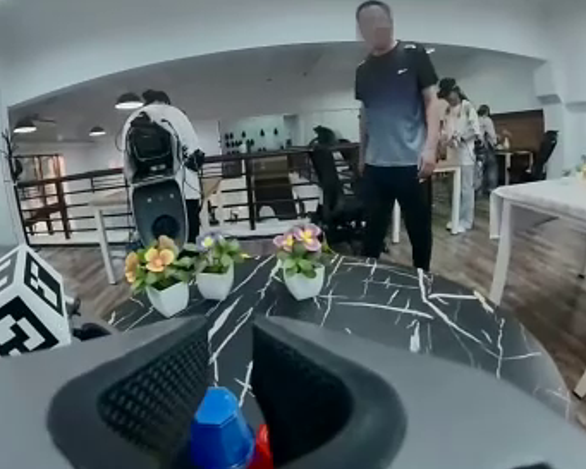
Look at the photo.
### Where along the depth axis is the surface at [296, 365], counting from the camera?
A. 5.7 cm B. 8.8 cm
B.

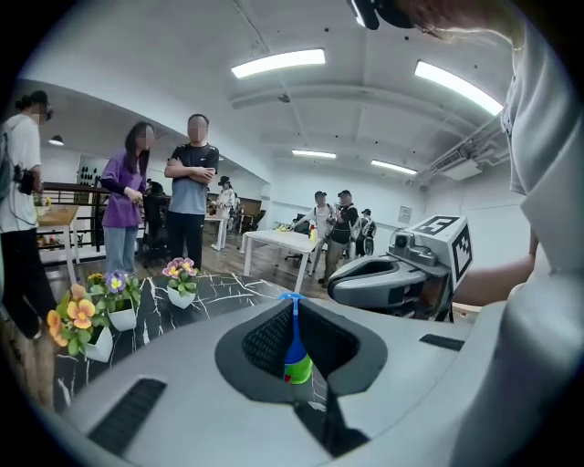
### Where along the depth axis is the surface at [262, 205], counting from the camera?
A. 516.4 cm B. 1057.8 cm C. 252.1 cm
A.

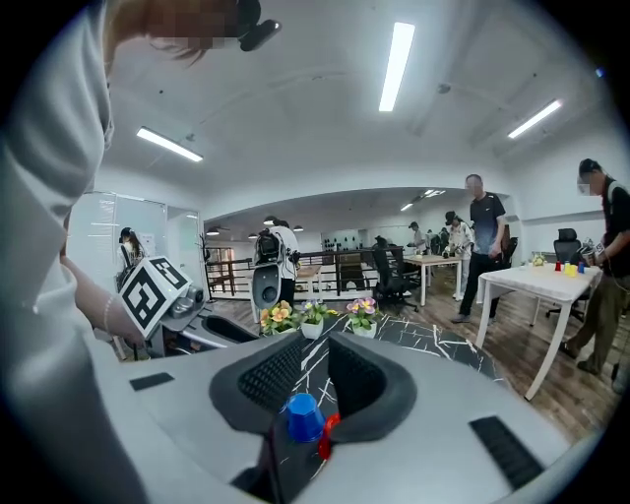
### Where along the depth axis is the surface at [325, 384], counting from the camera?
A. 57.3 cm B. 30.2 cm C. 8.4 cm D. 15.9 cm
B.

